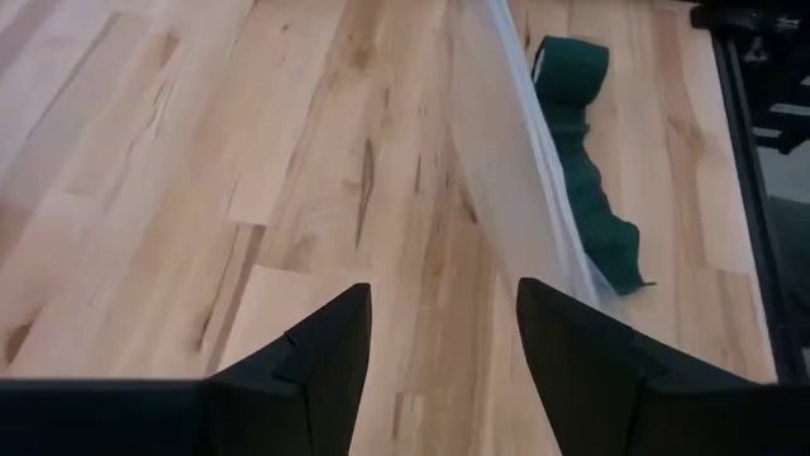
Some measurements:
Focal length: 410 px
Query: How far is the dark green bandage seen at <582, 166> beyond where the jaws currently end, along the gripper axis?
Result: 9.1 inches
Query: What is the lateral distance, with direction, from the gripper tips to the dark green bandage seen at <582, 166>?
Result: right: 5.1 inches
